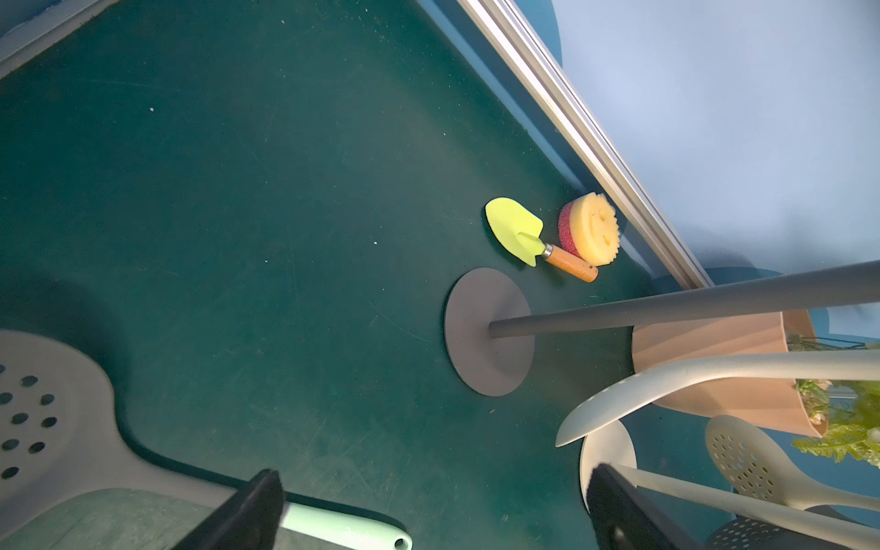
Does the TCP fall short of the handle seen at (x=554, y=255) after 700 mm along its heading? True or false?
False

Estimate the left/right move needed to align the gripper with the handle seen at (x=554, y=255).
Right: 6.2 in

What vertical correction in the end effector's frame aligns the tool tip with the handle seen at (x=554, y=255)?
Down: 1.9 in

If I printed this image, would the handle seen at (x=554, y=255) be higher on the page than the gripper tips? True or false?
True

